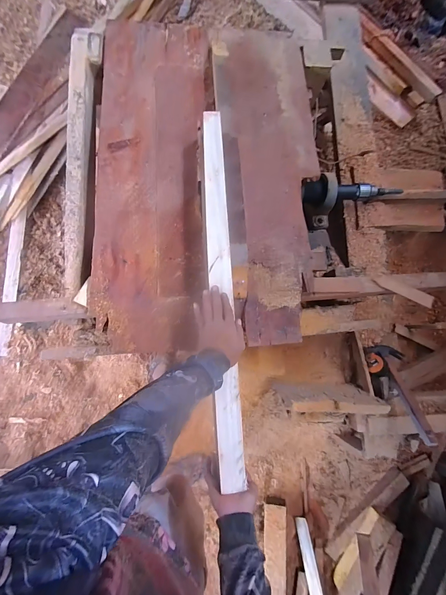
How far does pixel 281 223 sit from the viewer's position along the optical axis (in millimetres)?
751

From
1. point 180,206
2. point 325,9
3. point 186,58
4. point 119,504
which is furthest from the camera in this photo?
point 325,9

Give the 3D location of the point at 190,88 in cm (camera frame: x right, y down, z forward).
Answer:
(-10.7, -68.4, 87.1)

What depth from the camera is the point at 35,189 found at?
1.32 metres

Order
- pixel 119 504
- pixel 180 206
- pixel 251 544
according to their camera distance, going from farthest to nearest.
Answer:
1. pixel 180 206
2. pixel 251 544
3. pixel 119 504

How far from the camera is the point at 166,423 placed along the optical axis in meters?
0.34

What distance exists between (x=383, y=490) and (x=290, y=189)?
4.155ft

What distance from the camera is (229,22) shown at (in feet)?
5.64

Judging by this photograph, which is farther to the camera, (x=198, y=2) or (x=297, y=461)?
(x=198, y=2)

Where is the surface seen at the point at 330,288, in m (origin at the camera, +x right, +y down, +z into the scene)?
(0.330, -0.027, 0.814)

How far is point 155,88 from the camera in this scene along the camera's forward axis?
862mm

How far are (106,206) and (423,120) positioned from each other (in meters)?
1.72

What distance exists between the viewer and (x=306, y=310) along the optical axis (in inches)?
31.90

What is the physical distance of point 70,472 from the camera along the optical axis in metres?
0.22

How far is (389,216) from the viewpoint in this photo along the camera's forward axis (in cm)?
101.2

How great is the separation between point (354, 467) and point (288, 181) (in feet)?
3.87

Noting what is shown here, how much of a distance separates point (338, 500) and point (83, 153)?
163.3 centimetres

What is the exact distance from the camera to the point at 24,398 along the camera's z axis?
1.13m

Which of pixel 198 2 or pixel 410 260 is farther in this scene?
pixel 198 2

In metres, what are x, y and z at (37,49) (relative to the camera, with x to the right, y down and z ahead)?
(-0.980, -1.309, 1.406)

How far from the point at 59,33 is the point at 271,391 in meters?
2.21

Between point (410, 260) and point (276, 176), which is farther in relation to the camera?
point (410, 260)

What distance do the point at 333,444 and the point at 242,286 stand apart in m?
0.92
